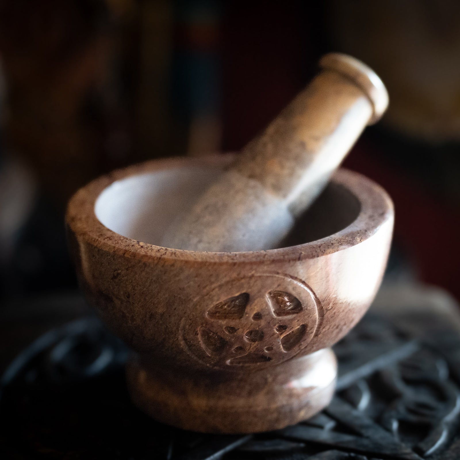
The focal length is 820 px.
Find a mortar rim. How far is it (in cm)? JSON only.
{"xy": [153, 252], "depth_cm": 22.0}
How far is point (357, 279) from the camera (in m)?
0.23
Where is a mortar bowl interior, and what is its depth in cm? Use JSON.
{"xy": [184, 187], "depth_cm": 29.1}
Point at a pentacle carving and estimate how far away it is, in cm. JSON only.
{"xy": [251, 321], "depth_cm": 22.0}
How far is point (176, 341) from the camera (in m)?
0.23
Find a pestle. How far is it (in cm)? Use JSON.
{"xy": [285, 163], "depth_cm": 26.1}
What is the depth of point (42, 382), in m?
0.27
